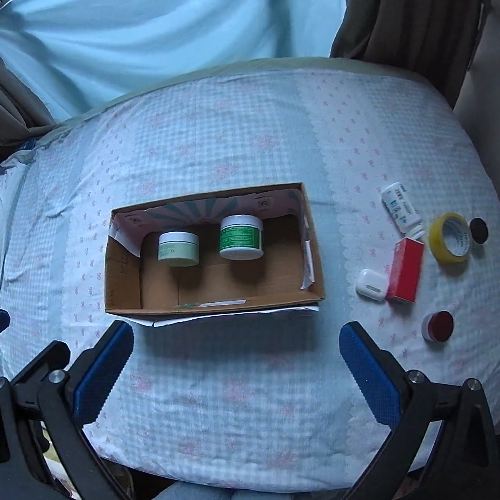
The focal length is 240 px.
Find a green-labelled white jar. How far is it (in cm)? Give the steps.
Position in the image: (241, 238)
Opposite edges: (241, 214), (241, 260)
Apparent span = 260 - 214 = 46 px
Physical span ≈ 7.1 cm
Depth = focal length * physical span / apparent span = 240 * 7.1 / 46 = 37.0 cm
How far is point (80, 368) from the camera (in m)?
0.069
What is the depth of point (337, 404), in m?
0.312
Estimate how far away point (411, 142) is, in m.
0.399
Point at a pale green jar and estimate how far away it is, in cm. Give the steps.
Position in the image: (179, 248)
Opposite edges: (158, 249), (199, 249)
Apparent span = 199 - 158 = 41 px
Physical span ≈ 6.6 cm
Depth = focal length * physical span / apparent span = 240 * 6.6 / 41 = 38.6 cm
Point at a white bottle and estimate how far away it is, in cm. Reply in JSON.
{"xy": [403, 210], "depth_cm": 33.9}
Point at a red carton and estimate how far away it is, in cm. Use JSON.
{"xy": [405, 275], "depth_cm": 31.6}
